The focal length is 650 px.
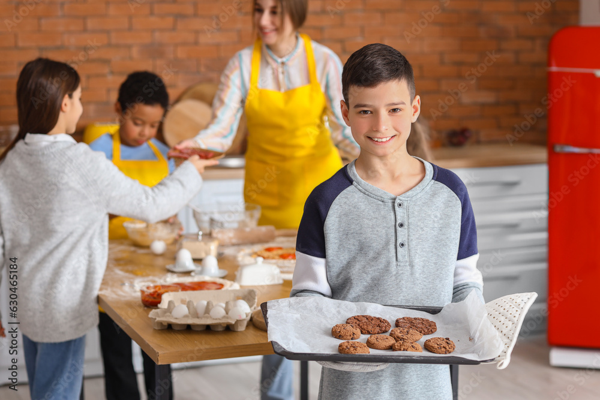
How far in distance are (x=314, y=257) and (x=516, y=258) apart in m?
2.59

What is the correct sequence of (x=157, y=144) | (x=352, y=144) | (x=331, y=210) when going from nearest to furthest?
(x=331, y=210), (x=352, y=144), (x=157, y=144)

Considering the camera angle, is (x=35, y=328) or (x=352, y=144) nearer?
(x=35, y=328)

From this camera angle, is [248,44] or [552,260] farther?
[248,44]

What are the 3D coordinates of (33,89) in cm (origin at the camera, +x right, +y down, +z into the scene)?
(-72, -30, 175)

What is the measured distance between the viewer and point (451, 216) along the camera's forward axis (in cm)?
117

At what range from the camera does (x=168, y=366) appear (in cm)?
212

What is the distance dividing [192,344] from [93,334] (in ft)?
5.67

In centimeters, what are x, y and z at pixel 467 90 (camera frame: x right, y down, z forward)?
(103, -68, 405)

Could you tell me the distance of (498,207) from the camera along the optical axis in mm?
3432

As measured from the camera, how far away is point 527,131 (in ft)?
13.7

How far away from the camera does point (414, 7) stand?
3873mm

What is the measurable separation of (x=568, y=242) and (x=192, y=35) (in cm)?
217

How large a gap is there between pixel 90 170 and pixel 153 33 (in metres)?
1.92

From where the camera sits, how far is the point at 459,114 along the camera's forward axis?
159 inches

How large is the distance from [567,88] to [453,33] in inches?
50.4

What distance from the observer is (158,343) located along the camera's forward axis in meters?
1.35

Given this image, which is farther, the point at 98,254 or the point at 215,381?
the point at 215,381

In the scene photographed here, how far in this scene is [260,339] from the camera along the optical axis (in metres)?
1.37

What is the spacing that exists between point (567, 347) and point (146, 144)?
2.11 m

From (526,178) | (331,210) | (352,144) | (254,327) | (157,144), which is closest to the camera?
(331,210)

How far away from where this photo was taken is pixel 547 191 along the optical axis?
327cm

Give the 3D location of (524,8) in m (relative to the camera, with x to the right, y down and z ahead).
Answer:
(1.40, -1.19, 4.08)
